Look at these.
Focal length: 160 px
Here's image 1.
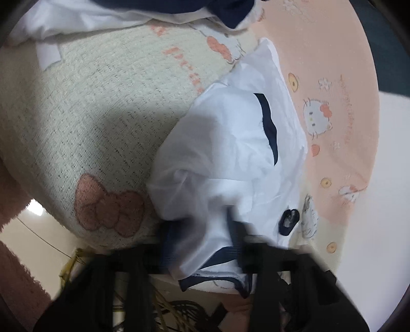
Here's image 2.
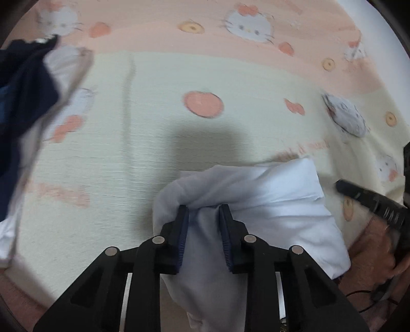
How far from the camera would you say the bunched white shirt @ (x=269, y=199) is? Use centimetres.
Looks like 14.3 centimetres.

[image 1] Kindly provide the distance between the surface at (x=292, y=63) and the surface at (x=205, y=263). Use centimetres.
It's about 58.9 centimetres.

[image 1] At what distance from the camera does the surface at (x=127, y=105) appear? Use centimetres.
10.2 centimetres.

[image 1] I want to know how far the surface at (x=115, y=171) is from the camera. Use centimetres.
9.8 centimetres from the camera.

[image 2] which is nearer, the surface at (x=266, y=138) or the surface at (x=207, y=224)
The nearer one is the surface at (x=207, y=224).

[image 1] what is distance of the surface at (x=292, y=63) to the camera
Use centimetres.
37.3 centimetres.

